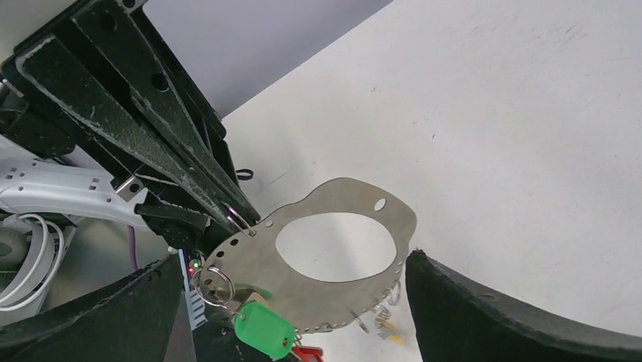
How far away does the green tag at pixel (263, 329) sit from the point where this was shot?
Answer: 18.8 centimetres from the camera.
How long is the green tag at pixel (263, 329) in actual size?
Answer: It's about 3.2 centimetres long.
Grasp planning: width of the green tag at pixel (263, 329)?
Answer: Maybe 2.0 centimetres.
